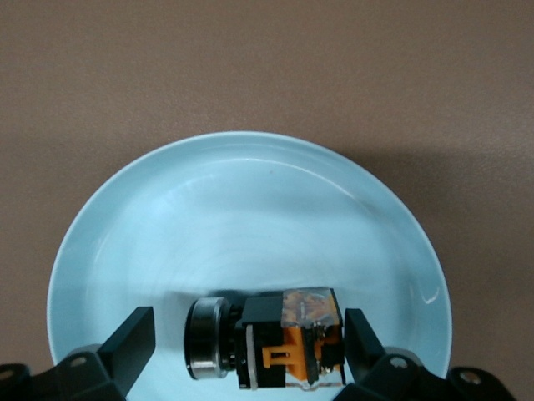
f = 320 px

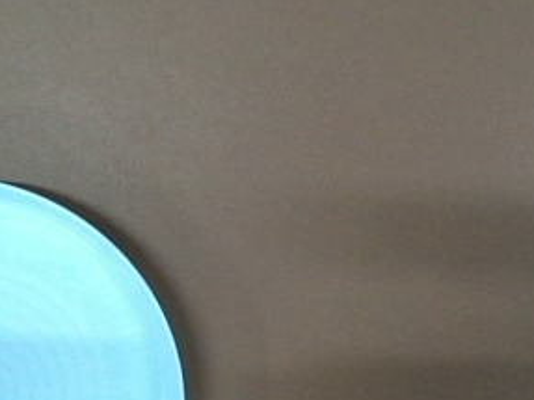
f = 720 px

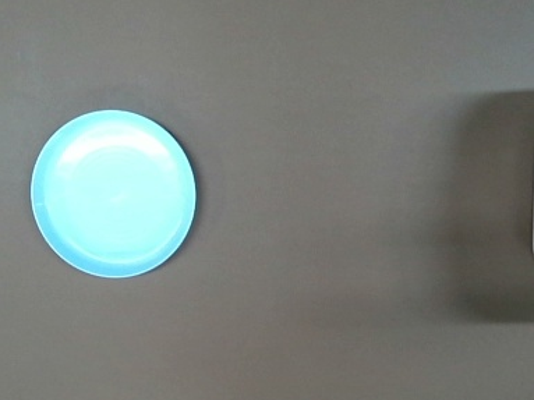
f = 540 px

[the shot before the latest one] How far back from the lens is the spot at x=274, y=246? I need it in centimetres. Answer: The camera is 31.3 centimetres from the spot at x=274, y=246.
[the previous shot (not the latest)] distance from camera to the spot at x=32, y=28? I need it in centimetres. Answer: Around 31.4 centimetres.
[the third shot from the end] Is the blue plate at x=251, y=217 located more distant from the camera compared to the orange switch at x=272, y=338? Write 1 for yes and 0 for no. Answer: 1
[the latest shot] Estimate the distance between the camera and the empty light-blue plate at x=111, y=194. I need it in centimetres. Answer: Estimated at 60.5 centimetres.
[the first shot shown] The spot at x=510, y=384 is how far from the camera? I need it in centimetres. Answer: 16.5 centimetres from the camera.
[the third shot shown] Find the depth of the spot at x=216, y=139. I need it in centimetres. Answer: Close to 61.0 centimetres.
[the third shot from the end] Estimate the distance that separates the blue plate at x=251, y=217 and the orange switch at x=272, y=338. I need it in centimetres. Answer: ~5.5 centimetres
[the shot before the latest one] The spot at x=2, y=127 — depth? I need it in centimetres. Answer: It's about 31.6 centimetres away.
